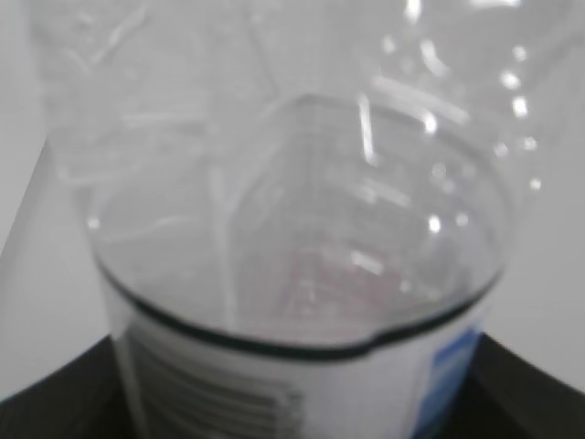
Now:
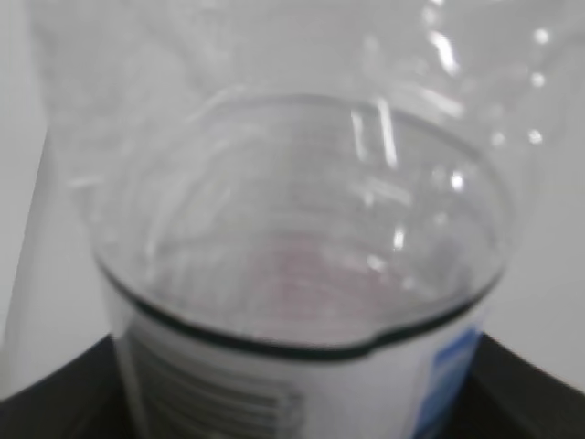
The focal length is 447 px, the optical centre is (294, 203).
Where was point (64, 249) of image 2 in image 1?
[63, 215]
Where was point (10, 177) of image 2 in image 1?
[20, 134]
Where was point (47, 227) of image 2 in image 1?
[48, 190]
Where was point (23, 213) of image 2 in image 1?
[27, 172]
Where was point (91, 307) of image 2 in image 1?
[82, 278]
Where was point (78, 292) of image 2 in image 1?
[71, 260]
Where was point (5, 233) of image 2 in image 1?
[7, 190]
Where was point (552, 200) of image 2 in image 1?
[557, 242]
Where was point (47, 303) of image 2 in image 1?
[37, 266]
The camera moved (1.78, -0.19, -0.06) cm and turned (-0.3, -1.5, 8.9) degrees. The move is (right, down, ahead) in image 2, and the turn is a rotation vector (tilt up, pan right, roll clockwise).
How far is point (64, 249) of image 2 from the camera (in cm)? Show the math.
Match in image 1: (63, 215)
Lens distortion: small
Corrected for the turn = (63, 215) rotated by (0.3, 1.5, -8.9) degrees = (82, 247)
Shift in x = 82 - 64 = 18 px
Pixels from centre = 82 - 294 = -212 px
Depth = (focal length * move right - pixels from centre * move ahead) / shift = (447 * 1.78 - (-212) * (-0.06)) / 18 = (795.66 - 12.72) / 18 = 782.94 / 18 = 43.5 cm
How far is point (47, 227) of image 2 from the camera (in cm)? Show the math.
Match in image 1: (48, 190)
Lens distortion: small
Corrected for the turn = (48, 190) rotated by (0.3, 1.5, -8.9) degrees = (64, 225)
Shift in x = 64 - 47 = 17 px
Pixels from centre = 64 - 294 = -230 px
Depth = (focal length * move right - pixels from centre * move ahead) / shift = (447 * 1.78 - (-230) * (-0.06)) / 17 = (795.66 - 13.8) / 17 = 781.86 / 17 = 46.0 cm
